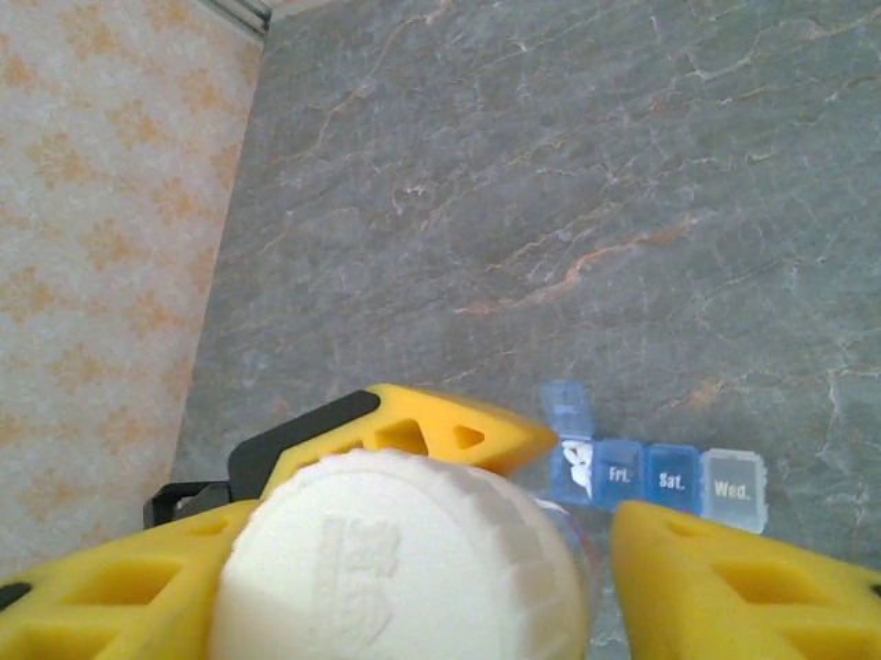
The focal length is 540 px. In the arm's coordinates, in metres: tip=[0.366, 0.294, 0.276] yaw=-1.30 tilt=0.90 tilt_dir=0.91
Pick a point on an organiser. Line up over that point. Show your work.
Organiser: pixel (671, 479)
Where the gripper would land: (448, 527)
Offset right in the picture: about -0.025 m, after correcting for the viewing angle (in raw pixels, the point is right of the landing spot)
Offset up in the picture: about -0.003 m
Picture right, in the arm's axes = (cos(yaw), sin(yaw)) = (cos(-1.30), sin(-1.30)) = (0.267, -0.964)
Picture up, in the arm's axes = (-sin(yaw), cos(yaw)) = (0.964, 0.267)
Move = offset right * picture right + offset up * picture up = -0.025 * (0.267, -0.964) + (-0.003) * (0.964, 0.267) = (-0.010, 0.023) m
Target = tip + move = (0.366, 0.294) + (-0.010, 0.023) = (0.356, 0.317) m
Length of the move = sqrt((-0.010)^2 + 0.023^2) = 0.025 m
Lined up before moving (within 0.02 m)? 0.025 >= 0.02, so no
